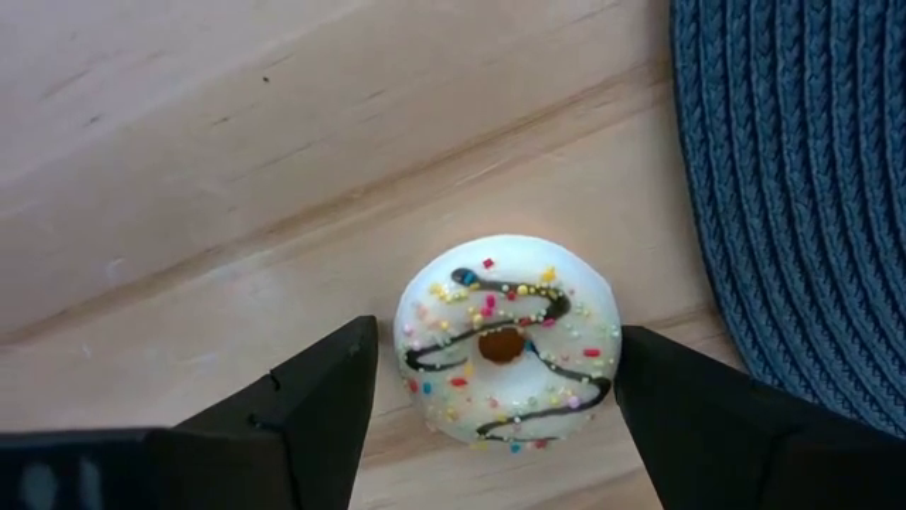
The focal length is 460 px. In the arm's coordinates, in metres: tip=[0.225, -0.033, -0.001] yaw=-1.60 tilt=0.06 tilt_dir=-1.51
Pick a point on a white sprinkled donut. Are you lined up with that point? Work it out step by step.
White sprinkled donut: pixel (506, 340)
Where the gripper would land: (499, 340)
Offset right in the image ~ 0.001 m
Offset up in the image ~ 0.005 m
Image right, in the arm's axes = (cos(yaw), sin(yaw)) = (cos(-1.60), sin(-1.60)) = (-0.029, -1.000)
Image up, in the arm's axes = (-sin(yaw), cos(yaw)) = (1.000, -0.029)
Move = offset right * image right + offset up * image up = 0.001 * (-0.029, -1.000) + 0.005 * (1.000, -0.029) = (0.005, -0.001) m
Goal = tip + move = (0.225, -0.033) + (0.005, -0.001) = (0.230, -0.034) m
Length of the move = sqrt(0.005**2 + (-0.001)**2) = 0.005 m
Lined up (within 0.02 m)? 0.005 < 0.02, so yes
